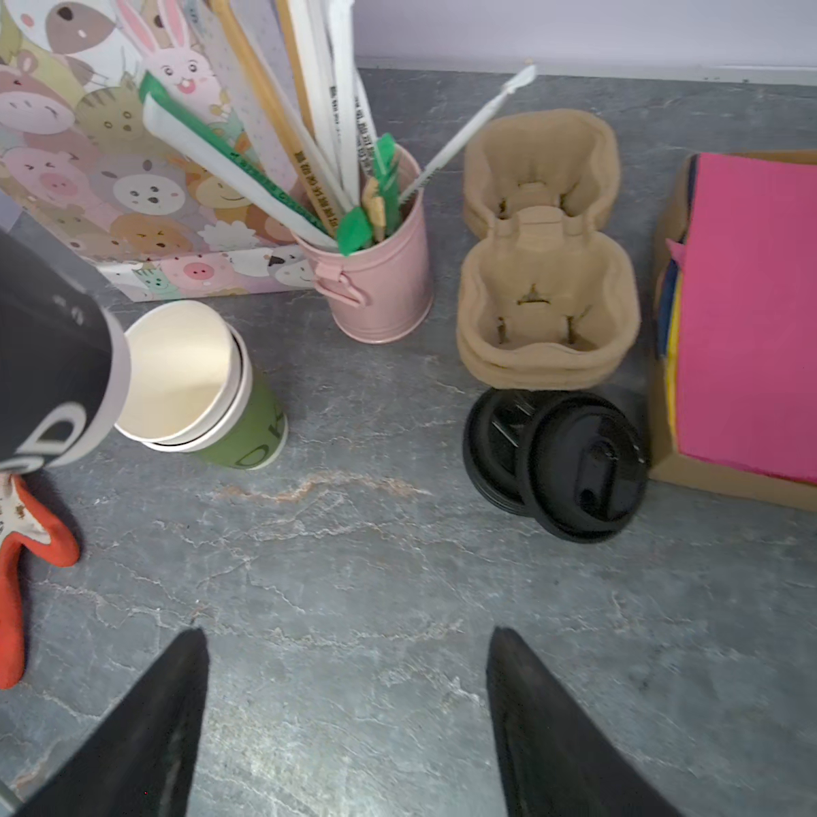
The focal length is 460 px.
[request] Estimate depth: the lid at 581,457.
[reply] 28.2 cm.
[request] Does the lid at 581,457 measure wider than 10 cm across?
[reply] Nope
